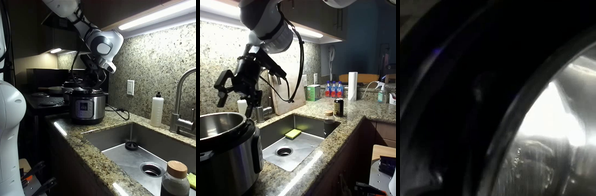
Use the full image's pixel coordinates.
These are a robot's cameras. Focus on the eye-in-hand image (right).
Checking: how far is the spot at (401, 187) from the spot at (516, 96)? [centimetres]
Around 5.7 cm
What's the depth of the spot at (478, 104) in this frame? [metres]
Around 0.164 m
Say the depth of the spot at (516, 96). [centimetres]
Around 15.8 cm
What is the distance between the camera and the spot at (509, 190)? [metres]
Around 0.316 m
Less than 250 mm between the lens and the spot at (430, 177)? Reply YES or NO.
YES
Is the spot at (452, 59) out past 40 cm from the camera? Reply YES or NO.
NO
